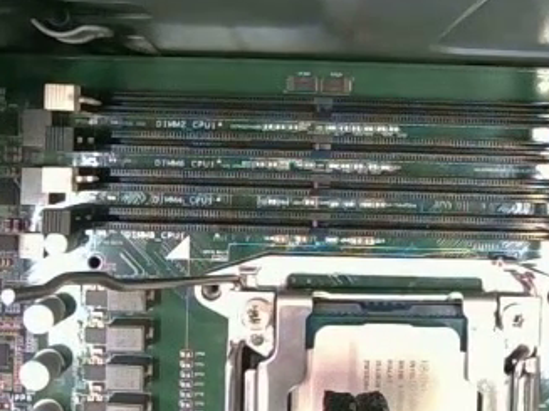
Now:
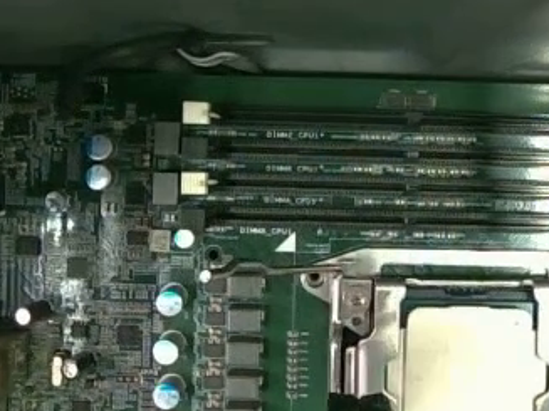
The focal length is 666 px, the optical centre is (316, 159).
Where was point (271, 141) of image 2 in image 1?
[160, 132]
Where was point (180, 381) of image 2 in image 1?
[57, 408]
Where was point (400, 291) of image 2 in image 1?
[307, 305]
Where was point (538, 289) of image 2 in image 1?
[468, 303]
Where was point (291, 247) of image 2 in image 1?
[184, 254]
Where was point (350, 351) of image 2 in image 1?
[249, 374]
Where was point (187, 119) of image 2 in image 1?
[51, 105]
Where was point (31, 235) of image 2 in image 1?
out of view
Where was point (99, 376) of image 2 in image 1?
out of view
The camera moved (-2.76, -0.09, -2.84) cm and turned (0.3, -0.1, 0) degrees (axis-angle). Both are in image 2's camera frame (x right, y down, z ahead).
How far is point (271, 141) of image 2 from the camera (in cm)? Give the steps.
In image 1: (160, 132)
Lens distortion: small
With the camera's turn undone = (160, 132) rotated by (-0.3, 0.1, 0) degrees = (161, 136)
Shift in x = 161 - 271 = -110 px
Pixels from centre = 161 - 316 = -155 px
Depth = (focal length * move right - pixels from centre * move ahead) / shift = (666 * (-2.76) - (-155) * (-2.84)) / (-110) = (-1838.16 - 440.2) / (-110) = -2278.36 / (-110) = 20.7 cm
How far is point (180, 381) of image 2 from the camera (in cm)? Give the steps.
In image 1: (57, 408)
Lens distortion: small
With the camera's turn undone = (57, 408) rotated by (-0.3, 0.1, 0) degrees = (58, 412)
Shift in x = 58 - 180 = -122 px
Pixels from centre = 58 - 316 = -258 px
Depth = (focal length * move right - pixels from centre * move ahead) / shift = (666 * (-2.76) - (-258) * (-2.84)) / (-122) = (-1838.16 - 732.72) / (-122) = -2570.88 / (-122) = 21.1 cm
